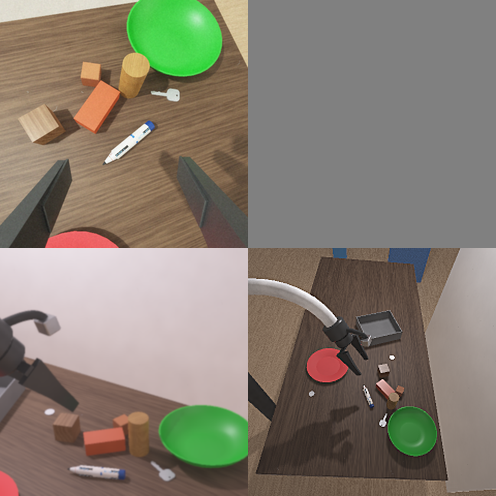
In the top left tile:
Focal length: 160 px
[request] Tool tip moves 70 mm along its heading. Still short of the marker seen at <130, 141> afterwards? True or false?
[reply] True
[request] lateral/vertical alignment correction for the cylinder seen at <132, 74>
I need it in mm.
[reply] 14 mm right and 47 mm up
[request] With respect to the TCP, which is closer, the key seen at <169, 94> or the bowl seen at <174, 36>?
[reply] The key
